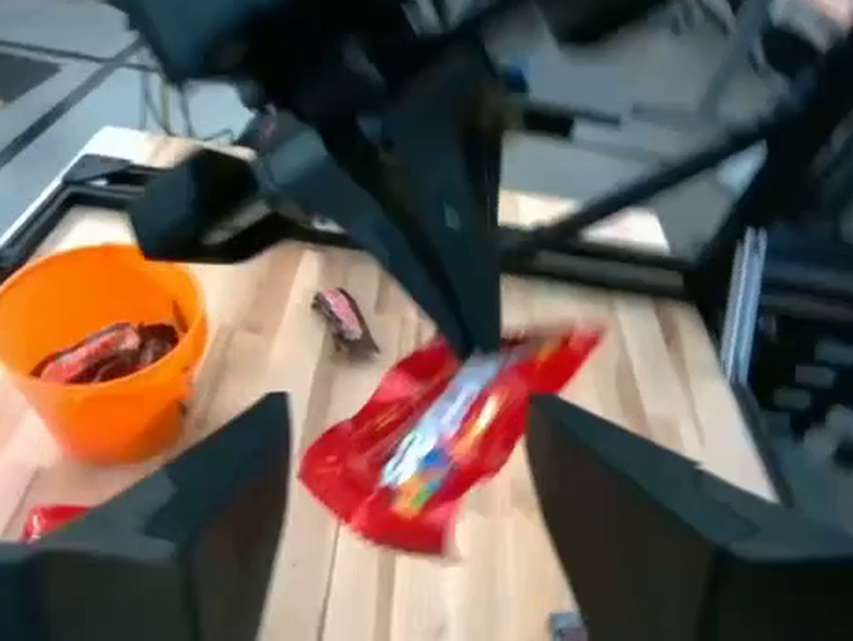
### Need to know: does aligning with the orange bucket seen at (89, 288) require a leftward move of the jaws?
Yes.

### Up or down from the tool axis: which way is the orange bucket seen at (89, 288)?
Down.

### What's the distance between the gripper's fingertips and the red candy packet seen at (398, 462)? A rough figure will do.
64 mm.

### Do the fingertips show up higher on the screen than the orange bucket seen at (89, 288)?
No.

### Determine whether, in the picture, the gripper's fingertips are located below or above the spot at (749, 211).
Below.

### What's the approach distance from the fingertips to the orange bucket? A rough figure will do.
363 mm.

